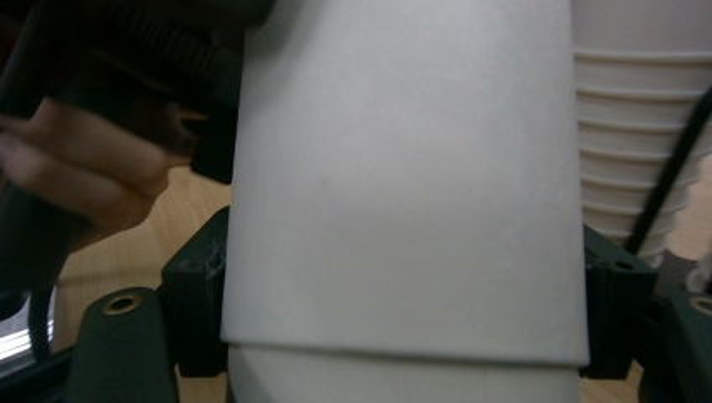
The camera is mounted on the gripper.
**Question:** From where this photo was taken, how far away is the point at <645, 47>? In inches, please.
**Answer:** Estimated at 6.2 inches.

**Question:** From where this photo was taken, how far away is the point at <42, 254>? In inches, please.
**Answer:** Estimated at 4.6 inches.

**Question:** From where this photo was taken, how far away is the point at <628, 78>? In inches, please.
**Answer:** Estimated at 6.4 inches.

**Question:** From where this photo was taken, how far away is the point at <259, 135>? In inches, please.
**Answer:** Estimated at 2.5 inches.

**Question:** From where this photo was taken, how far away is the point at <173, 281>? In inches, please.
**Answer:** Estimated at 2.5 inches.

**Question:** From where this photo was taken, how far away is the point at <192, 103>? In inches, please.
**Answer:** Estimated at 5.2 inches.

